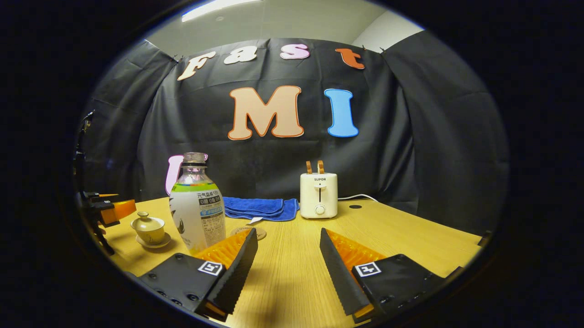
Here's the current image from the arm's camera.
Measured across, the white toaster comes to 12.3 centimetres.
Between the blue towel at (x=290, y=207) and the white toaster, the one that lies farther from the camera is the blue towel.
